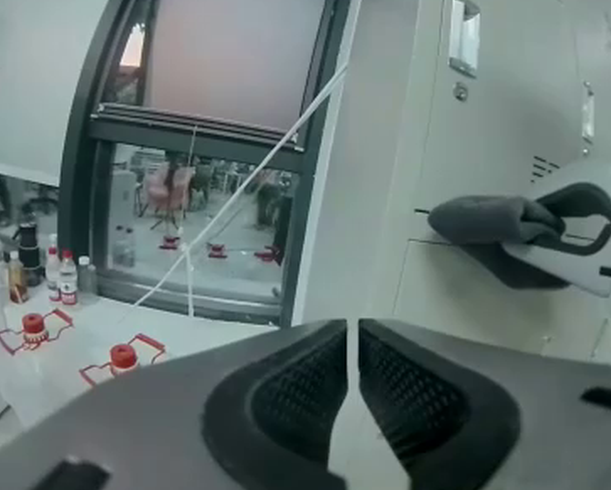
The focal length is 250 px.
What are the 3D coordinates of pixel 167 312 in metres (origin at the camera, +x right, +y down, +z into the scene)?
(-0.547, 0.278, 0.988)

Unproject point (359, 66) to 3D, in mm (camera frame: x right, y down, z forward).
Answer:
(100, -357, 420)

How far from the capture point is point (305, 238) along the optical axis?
35.43 inches

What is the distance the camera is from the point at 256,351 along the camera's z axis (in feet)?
0.281

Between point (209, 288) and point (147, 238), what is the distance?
37.3 centimetres

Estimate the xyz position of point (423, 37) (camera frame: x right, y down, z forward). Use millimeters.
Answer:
(118, -213, 188)

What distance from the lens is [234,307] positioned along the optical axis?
3.432 feet

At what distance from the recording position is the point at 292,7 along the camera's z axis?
784 millimetres

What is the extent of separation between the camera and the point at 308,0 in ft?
2.543

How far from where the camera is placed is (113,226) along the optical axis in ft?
3.653

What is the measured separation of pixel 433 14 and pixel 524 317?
42.9 centimetres

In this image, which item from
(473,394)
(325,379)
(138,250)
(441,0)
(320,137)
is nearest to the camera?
(473,394)

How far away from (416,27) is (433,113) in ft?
0.322

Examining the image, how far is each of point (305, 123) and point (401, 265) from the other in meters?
0.741

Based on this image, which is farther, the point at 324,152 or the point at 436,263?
the point at 324,152

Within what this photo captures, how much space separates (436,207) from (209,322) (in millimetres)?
983

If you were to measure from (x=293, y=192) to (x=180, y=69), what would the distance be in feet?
2.300

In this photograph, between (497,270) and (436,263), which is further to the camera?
(436,263)

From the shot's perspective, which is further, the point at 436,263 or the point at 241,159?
the point at 241,159

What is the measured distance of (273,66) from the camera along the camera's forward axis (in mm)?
861

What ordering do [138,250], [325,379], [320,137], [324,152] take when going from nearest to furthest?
[325,379], [324,152], [320,137], [138,250]

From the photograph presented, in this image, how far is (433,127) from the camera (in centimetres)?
21.5

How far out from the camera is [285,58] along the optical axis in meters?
0.853
